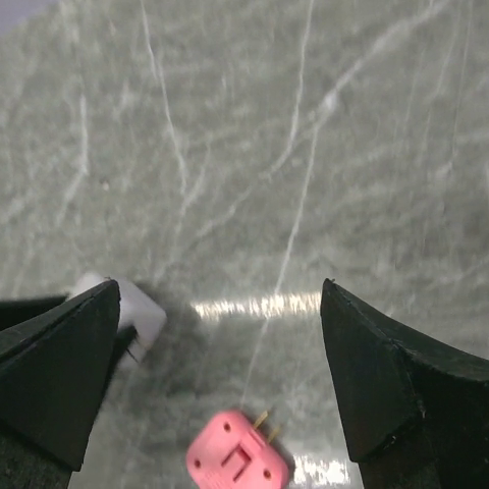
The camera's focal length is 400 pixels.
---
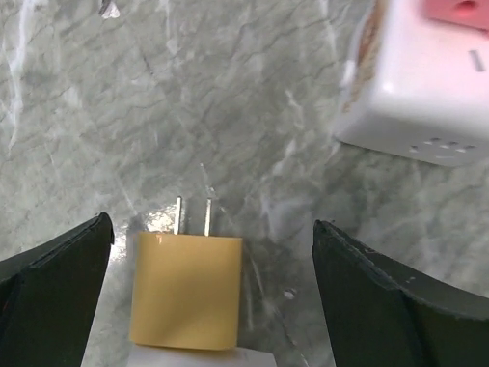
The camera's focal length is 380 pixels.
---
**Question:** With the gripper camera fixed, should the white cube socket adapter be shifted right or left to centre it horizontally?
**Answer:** left

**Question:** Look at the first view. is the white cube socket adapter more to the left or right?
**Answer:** left

